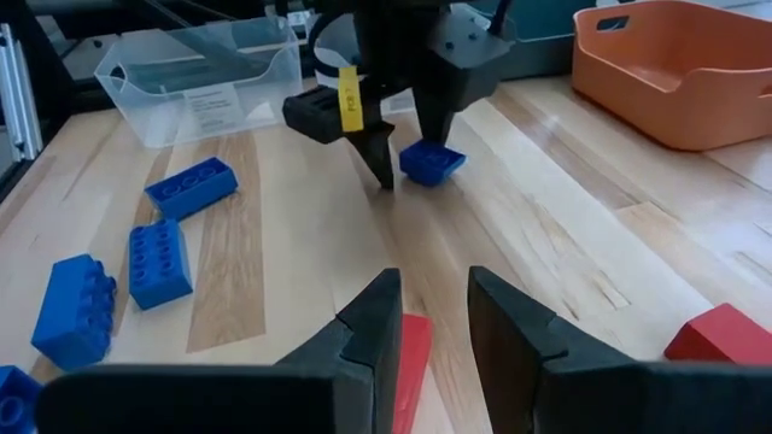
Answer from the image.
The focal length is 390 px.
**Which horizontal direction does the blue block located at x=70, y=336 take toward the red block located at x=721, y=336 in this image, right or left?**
right

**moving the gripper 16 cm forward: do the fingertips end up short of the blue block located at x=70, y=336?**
no

